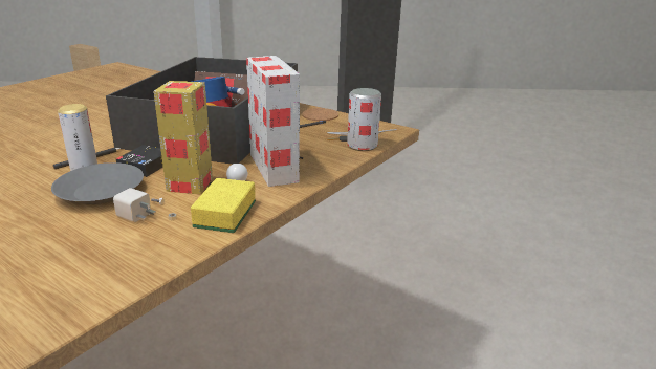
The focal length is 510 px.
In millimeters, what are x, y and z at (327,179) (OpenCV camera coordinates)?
(-2, -9, 973)

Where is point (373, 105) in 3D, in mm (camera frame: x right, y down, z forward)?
(92, -163, 1061)

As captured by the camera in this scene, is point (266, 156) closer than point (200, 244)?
No

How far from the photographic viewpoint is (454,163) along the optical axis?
2.81m

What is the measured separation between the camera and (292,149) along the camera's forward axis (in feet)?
3.03

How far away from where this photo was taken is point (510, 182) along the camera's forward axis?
2604 mm

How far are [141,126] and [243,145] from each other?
0.734ft

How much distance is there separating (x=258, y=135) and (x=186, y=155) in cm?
15.6

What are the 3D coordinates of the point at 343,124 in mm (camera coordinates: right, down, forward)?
(36, -148, 1260)

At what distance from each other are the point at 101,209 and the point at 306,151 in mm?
444

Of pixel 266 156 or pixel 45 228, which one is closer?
pixel 45 228

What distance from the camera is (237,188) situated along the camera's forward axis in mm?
846

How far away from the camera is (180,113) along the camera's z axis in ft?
2.75

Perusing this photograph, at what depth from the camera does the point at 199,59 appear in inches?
54.32

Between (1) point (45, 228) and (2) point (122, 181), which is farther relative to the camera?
(2) point (122, 181)

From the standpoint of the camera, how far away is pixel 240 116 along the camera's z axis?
1.01 meters

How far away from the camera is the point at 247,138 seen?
3.481 ft

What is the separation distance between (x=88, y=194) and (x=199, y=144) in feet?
0.74

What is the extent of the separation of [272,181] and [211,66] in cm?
59.1

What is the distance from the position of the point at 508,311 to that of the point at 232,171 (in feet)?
3.90

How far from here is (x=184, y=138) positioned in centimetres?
85.8
